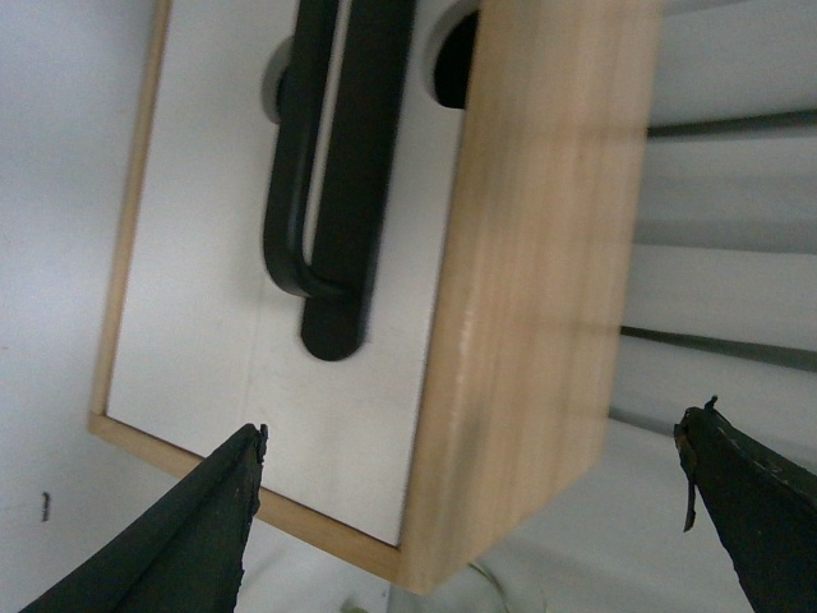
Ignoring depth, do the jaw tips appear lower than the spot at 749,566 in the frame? No.
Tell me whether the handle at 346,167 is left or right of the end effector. My answer: left.
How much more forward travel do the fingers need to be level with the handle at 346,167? Something like 0.090 meters.
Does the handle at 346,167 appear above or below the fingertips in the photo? The handle at 346,167 appears above the fingertips in the photo.
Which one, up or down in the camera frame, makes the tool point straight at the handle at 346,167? Up from the camera's view.
